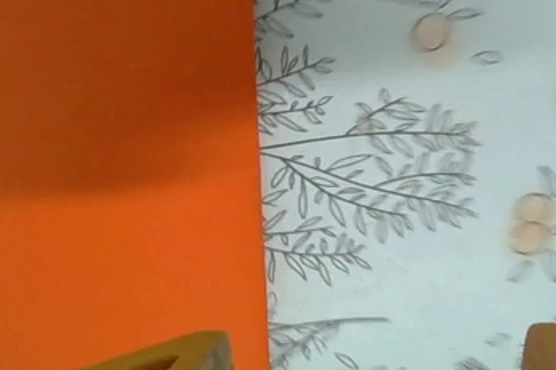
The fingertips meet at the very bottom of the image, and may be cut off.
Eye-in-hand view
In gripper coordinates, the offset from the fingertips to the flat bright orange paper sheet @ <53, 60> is 0.06 m to the left, 0.03 m up and 0.04 m forward.
